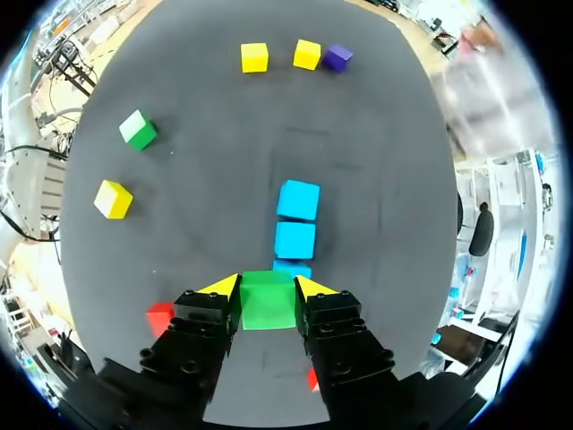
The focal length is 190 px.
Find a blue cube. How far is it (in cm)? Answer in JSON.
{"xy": [299, 196], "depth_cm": 15.6}
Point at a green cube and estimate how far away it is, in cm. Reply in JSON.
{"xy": [138, 132], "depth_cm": 14.6}
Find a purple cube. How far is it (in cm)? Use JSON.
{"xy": [337, 57], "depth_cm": 18.2}
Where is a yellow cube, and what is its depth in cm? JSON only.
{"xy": [253, 53], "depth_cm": 16.3}
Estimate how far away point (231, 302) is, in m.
0.081
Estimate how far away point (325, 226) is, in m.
0.187
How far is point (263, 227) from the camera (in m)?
0.181
